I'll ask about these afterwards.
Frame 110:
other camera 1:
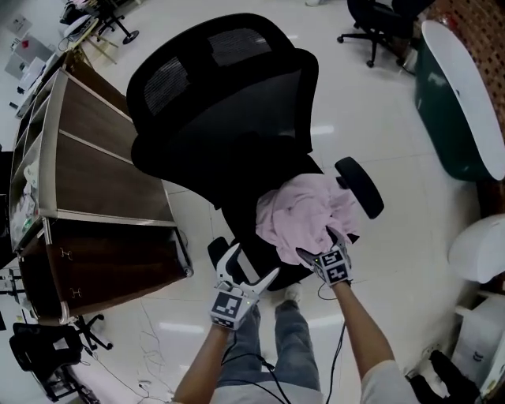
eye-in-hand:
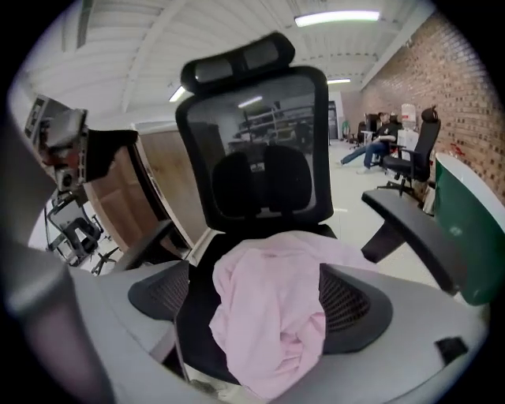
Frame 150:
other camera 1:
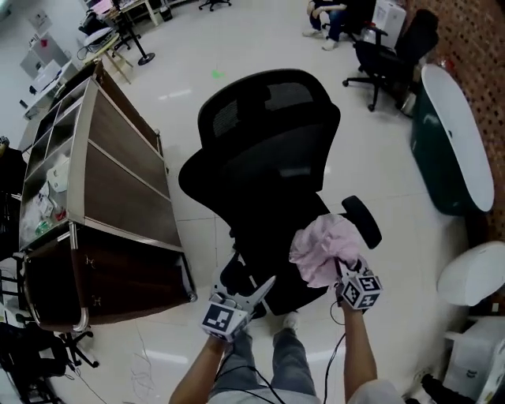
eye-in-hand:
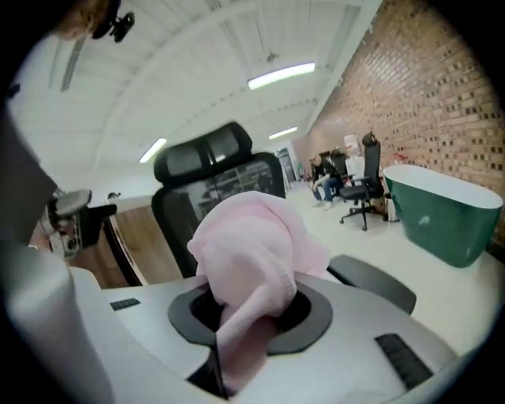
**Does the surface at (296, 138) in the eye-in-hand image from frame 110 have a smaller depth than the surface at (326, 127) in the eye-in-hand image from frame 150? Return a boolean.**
True

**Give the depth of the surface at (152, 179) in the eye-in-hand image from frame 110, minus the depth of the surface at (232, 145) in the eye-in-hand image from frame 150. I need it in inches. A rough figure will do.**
9 in.

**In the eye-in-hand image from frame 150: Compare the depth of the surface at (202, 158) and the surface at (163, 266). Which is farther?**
The surface at (163, 266).

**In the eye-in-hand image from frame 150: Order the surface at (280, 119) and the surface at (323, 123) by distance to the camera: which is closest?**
The surface at (323, 123).

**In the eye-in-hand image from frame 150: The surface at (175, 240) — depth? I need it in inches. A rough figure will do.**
15 in.

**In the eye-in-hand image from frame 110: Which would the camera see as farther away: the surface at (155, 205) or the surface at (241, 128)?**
The surface at (155, 205).

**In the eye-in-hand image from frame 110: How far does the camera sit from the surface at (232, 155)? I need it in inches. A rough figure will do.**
14 in.

